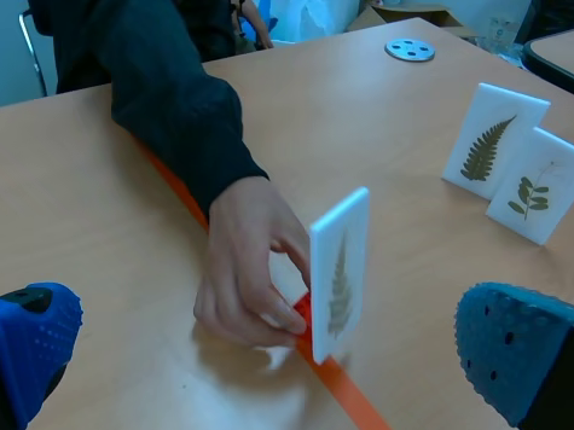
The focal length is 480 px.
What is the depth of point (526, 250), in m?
0.447
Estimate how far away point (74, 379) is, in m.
0.342
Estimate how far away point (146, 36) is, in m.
0.461
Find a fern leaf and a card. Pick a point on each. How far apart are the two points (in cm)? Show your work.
Fern leaf: at (483, 151), depth ≈ 47.6 cm
Card: at (502, 116), depth ≈ 44.9 cm
Offset in the image plane ≈ 2.6 cm
Depth offset = 47.6 − 44.9 = 2.7 cm
Total distance = √(offset in the image plane² + depth offset²) = √(2.6² + 2.7²) = 3.7 cm
